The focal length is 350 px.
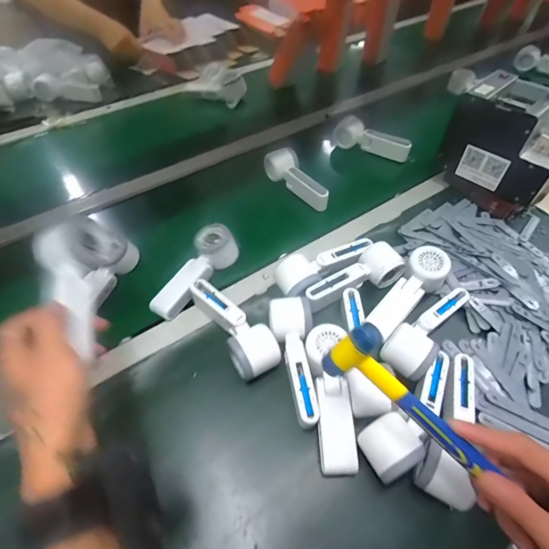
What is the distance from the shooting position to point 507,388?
17.39 inches

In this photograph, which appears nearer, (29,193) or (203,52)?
(29,193)

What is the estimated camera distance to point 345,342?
0.300m

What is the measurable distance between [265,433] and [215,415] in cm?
6.6

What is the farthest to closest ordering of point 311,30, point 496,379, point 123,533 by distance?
1. point 311,30
2. point 496,379
3. point 123,533

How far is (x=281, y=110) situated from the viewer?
1.044 m

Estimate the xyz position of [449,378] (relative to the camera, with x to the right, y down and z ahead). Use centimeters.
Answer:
(21.1, 12.5, 42.3)

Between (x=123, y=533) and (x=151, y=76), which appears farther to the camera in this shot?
(x=151, y=76)

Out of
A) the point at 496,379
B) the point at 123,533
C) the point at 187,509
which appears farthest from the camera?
the point at 496,379

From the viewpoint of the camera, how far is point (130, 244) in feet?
1.861

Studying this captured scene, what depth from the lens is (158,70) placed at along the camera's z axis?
1.000 meters

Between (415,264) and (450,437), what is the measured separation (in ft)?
0.885

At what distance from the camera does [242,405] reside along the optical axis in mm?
449

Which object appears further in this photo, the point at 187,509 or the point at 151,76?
the point at 151,76

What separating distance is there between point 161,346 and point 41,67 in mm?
903

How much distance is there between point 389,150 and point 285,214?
0.290 m

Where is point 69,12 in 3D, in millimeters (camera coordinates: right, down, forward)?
(-531, -680, 908)

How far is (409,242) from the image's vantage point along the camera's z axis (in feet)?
1.953

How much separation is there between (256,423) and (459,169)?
56.0cm

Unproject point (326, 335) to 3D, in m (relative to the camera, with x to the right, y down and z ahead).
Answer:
(0.066, 0.078, 0.443)

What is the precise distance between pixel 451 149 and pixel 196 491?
2.169ft

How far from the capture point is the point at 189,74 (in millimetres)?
995

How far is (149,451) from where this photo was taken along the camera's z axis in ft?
1.344
